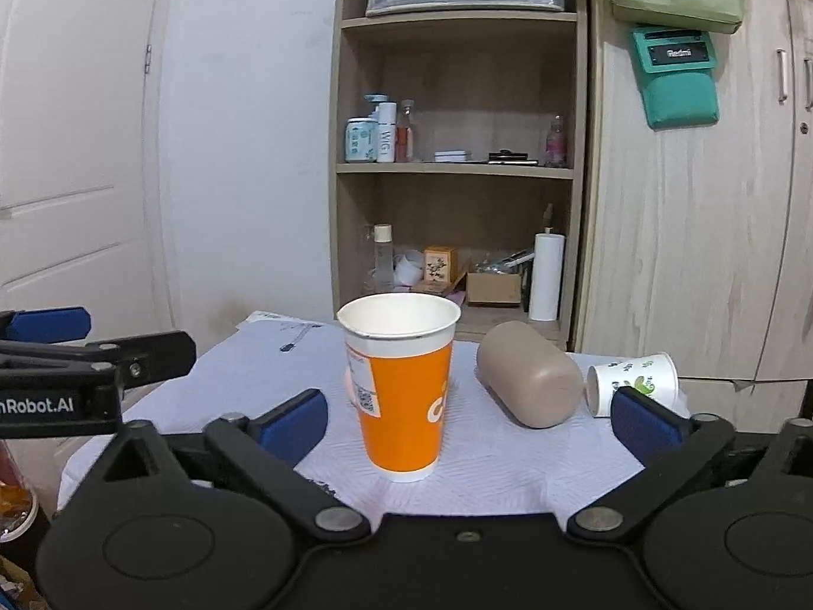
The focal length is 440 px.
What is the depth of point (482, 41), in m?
0.855
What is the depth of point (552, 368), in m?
0.380
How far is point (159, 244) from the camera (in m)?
1.233
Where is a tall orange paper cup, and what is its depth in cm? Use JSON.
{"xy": [402, 386], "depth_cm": 28.3}
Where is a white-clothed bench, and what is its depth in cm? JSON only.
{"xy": [503, 475], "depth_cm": 33.0}
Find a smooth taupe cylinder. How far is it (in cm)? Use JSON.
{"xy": [530, 383], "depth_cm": 37.7}
